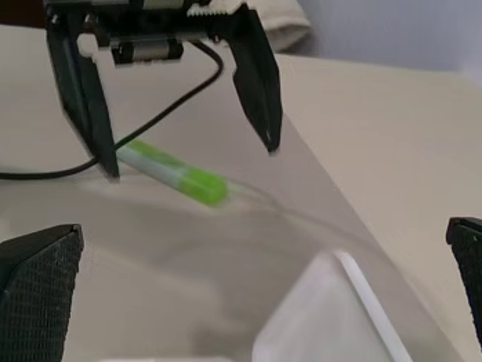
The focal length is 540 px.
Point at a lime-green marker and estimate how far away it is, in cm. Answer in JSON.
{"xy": [174, 172], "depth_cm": 45.7}
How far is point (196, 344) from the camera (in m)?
0.322
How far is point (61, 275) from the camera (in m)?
0.092
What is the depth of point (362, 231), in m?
0.460
